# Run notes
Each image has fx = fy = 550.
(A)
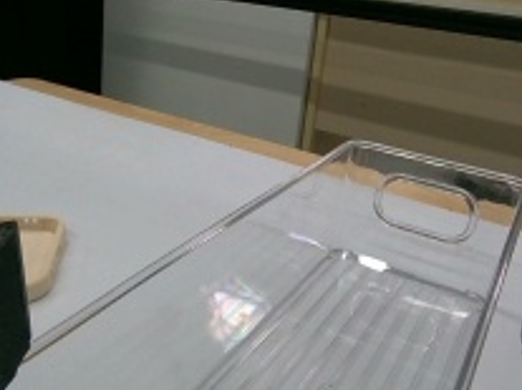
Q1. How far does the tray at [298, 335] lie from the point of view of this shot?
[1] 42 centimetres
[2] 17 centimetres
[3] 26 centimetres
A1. [3] 26 centimetres

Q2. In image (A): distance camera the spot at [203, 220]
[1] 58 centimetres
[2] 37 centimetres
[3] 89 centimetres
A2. [2] 37 centimetres

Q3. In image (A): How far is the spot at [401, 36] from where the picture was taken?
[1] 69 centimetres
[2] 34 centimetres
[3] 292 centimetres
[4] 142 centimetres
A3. [4] 142 centimetres

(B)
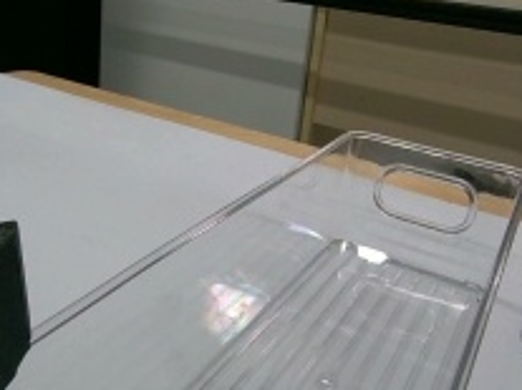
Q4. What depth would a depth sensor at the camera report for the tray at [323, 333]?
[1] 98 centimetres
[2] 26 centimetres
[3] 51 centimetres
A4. [2] 26 centimetres

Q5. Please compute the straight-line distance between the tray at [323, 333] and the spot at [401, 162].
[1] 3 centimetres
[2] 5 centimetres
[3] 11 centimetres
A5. [3] 11 centimetres

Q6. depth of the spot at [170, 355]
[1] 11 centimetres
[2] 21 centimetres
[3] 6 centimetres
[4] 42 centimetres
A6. [2] 21 centimetres

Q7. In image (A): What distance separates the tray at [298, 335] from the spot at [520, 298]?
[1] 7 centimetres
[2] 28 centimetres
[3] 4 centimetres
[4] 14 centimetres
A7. [4] 14 centimetres

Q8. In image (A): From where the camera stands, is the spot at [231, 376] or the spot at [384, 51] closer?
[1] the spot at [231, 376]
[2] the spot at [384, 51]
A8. [1] the spot at [231, 376]

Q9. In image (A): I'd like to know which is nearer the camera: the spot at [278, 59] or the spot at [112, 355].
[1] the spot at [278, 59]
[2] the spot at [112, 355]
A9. [2] the spot at [112, 355]

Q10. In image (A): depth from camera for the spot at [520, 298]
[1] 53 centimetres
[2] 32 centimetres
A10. [2] 32 centimetres

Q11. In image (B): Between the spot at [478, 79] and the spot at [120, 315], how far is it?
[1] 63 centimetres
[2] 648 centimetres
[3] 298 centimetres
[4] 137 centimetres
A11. [4] 137 centimetres

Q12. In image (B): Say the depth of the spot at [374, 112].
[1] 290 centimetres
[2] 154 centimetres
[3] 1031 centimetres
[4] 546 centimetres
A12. [2] 154 centimetres

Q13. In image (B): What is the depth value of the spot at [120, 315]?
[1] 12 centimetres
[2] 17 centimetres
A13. [2] 17 centimetres

